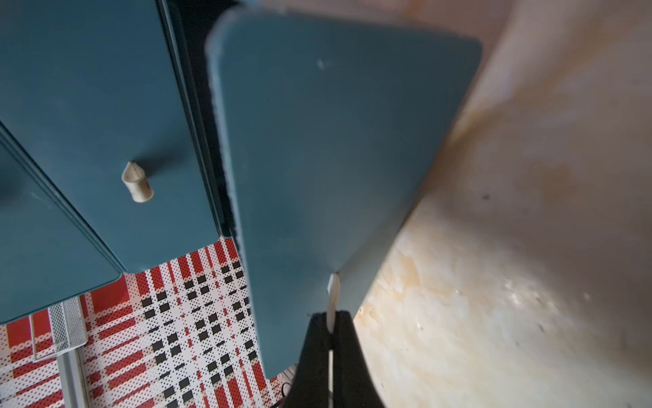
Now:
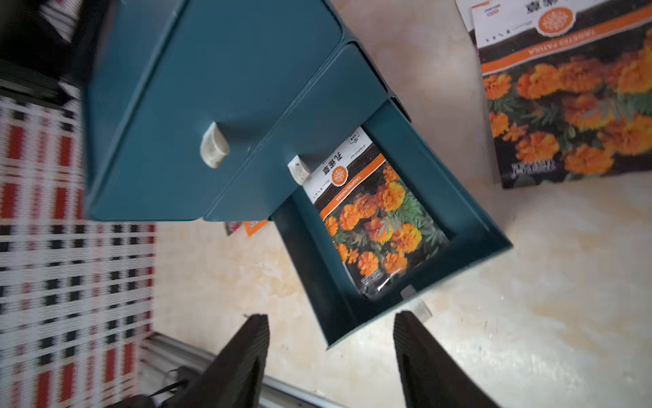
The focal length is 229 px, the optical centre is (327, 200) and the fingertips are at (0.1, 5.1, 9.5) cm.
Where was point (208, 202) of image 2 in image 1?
[105, 261]
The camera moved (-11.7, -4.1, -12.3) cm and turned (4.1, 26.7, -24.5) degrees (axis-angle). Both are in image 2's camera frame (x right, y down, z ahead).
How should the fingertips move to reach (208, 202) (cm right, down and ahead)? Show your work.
Same point in image 1: (105, 261)
Lens distortion: small
Corrected for the turn = (105, 261) rotated by (-4.1, -26.7, 24.5) degrees = (-365, 101)
Parallax in x = -365 - 208 = -573 px
Pixels from centre = -365 - 327 = -692 px
Depth = (focal length * move right - pixels from centre * move ahead) / parallax = (229 * (-11.7) - (-692) * (-12.3)) / (-573) = (-2679.3 - 8511.6) / (-573) = -11190.9 / (-573) = 19.5 cm
Right of the camera = (x - centre x) * depth / focal length = (208 - 327) * 19.5 / 229 = -10.1 cm
Down from the camera = (y - centre y) * depth / focal length = (202 - 200) * 19.5 / 229 = 0.2 cm
From the fingertips = (right, down, depth) - fingertips = (-10.1, 0.2, 19.5) - (0.1, 5.1, 9.5) = (-10.2, -4.9, 10.0) cm
If I closed now, would that point be between the fingertips? no
